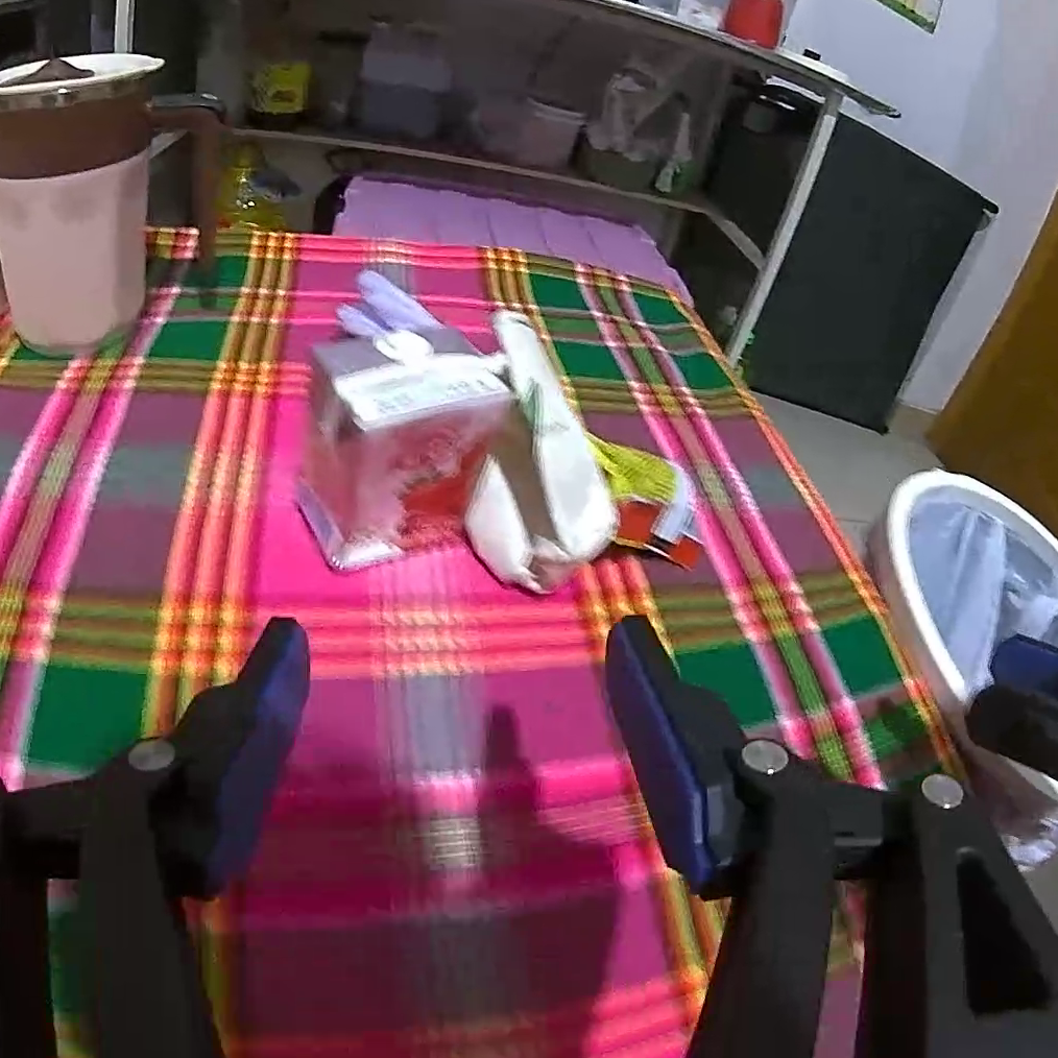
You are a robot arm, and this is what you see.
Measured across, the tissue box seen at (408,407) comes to 5 cm.
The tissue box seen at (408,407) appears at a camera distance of 17 cm.
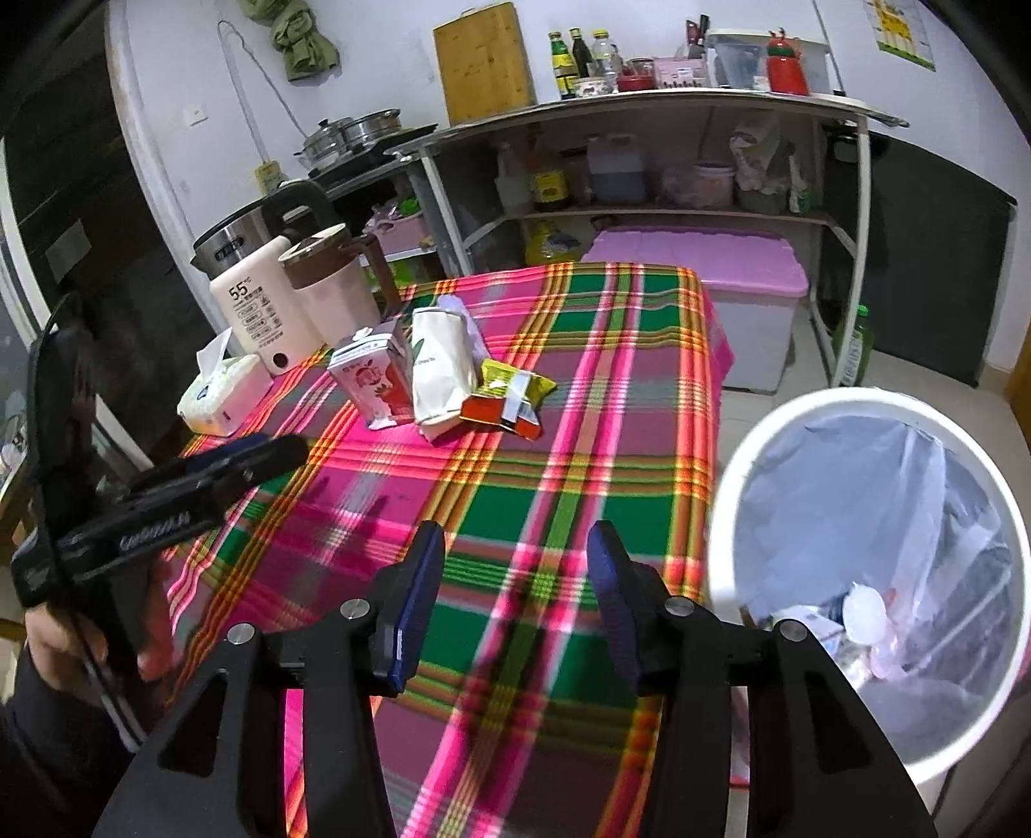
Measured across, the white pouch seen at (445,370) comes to 4 cm.
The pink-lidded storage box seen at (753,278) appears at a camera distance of 66 cm.
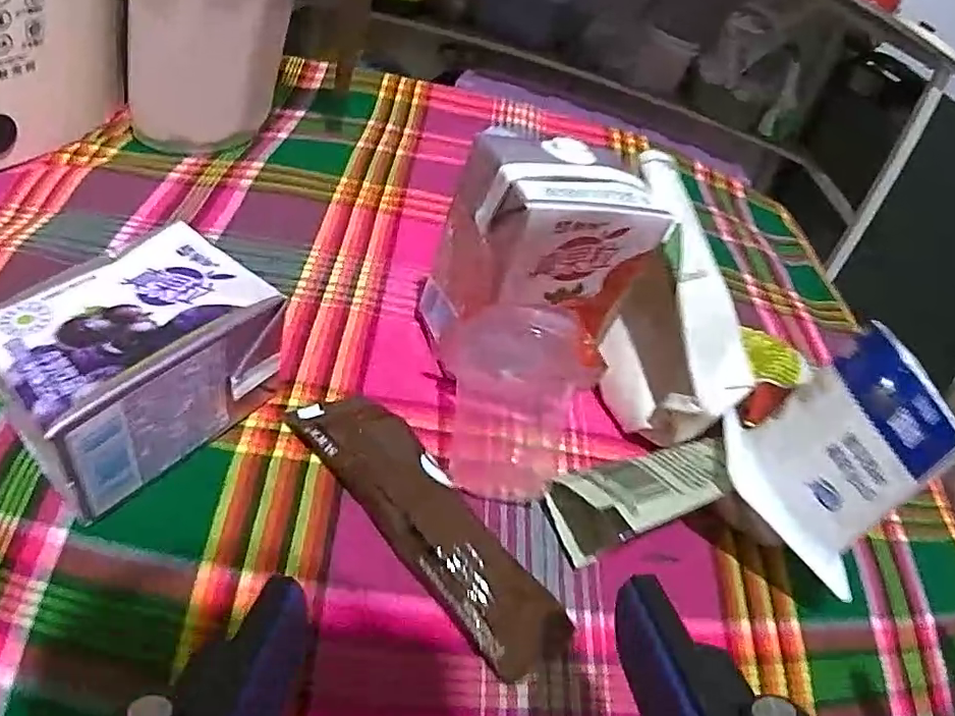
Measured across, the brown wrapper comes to 2 cm.
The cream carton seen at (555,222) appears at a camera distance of 15 cm.
